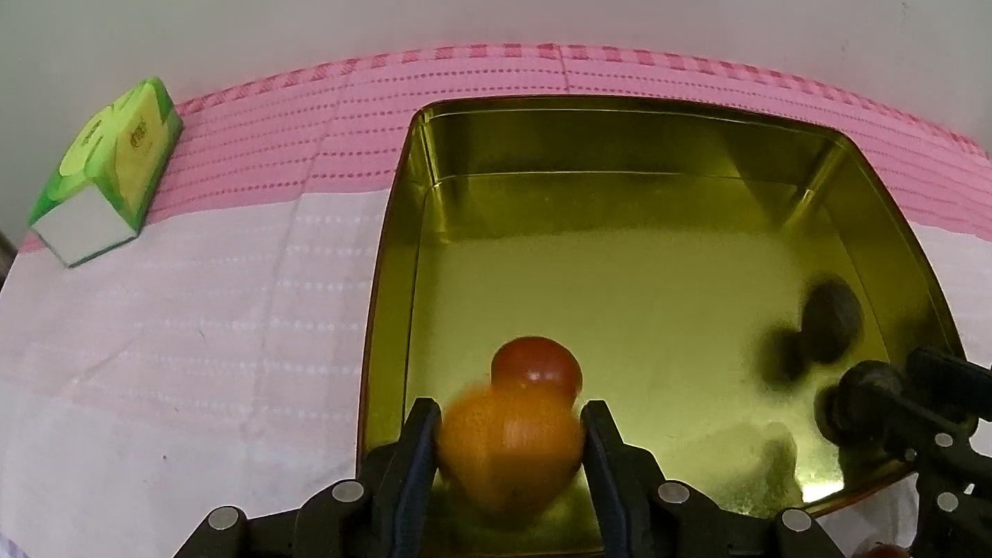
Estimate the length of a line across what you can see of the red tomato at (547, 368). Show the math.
Real size ≈ 3.0 cm
Endpoints: (495, 354), (582, 378)
Apparent size = √((582 - 495)² + (378 - 354)²) = 90 px
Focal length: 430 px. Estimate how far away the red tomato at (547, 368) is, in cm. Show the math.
Depth = focal length · real size / apparent size = 430 · 3.0 / 90 = 14.3 cm
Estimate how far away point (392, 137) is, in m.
0.239
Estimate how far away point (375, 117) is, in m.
0.251
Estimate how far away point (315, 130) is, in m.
0.248
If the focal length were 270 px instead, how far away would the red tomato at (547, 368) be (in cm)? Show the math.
Depth = focal length · real size / apparent size = 270 · 3.0 / 90 = 9.0 cm
